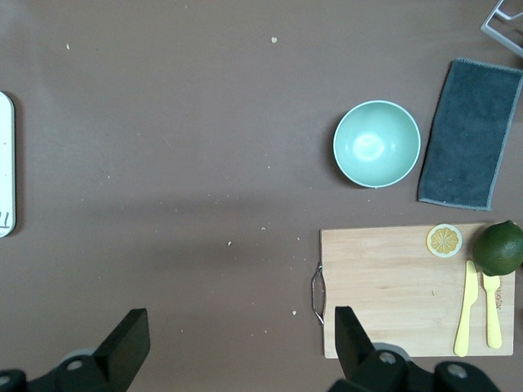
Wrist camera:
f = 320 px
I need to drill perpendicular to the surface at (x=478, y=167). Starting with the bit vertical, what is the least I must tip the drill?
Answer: 1°
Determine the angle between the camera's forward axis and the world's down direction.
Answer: 6°
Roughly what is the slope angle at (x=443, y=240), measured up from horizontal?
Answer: 1°
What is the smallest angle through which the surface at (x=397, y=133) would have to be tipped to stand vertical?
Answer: 44°
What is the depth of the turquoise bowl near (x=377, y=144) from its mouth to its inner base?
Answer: 41 millimetres
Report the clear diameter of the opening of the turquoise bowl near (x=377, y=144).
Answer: 123 millimetres
